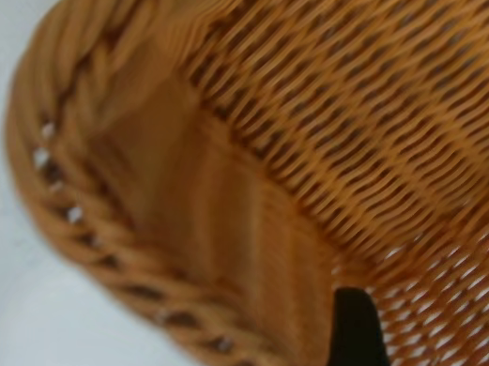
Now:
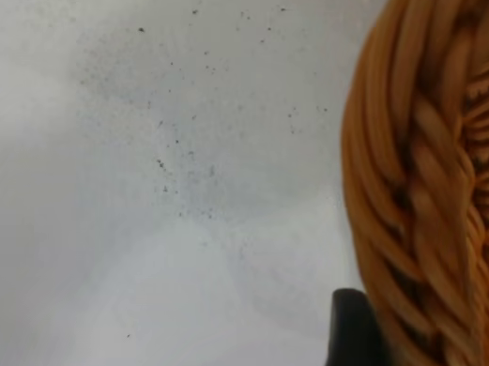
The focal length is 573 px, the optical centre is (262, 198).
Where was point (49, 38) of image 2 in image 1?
out of view
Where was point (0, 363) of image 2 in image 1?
out of view
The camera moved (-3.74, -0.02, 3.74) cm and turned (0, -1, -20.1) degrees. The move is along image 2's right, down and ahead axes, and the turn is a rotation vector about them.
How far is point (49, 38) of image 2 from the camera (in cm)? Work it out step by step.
Same point in image 1: out of view, so can't triangulate
Depth ~ 14.8 cm
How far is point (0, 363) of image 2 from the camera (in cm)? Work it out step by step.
Same point in image 1: out of view, so can't triangulate
Depth ~ 20.0 cm
